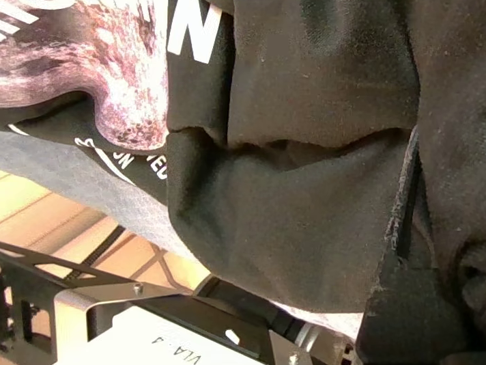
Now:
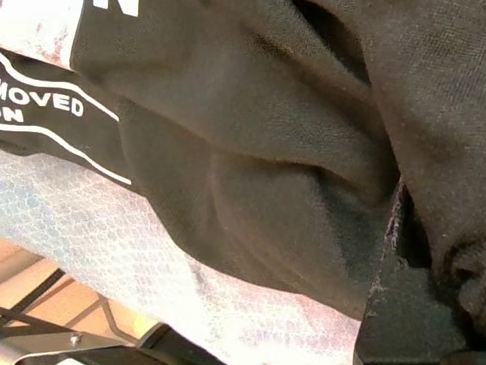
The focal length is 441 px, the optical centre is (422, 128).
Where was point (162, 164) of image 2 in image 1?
[194, 105]
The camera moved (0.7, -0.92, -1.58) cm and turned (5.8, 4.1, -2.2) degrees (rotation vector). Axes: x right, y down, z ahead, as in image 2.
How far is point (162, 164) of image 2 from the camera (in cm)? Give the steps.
Same point in image 1: (194, 105)
Lens distortion: small
With the camera's turn undone = (194, 105) rotated by (-5.8, -4.1, 2.2) degrees = (153, 140)
Shift in y = 140 - 164 = -24 px
Pixels from centre = 140 - 128 = 12 px
Depth = (focal length * move down - pixels from centre * move ahead) / shift = (441 * (-0.92) - 12 * (-1.58)) / (-24) = (-405.72 - (-18.96)) / (-24) = -386.76 / (-24) = 16.1 cm
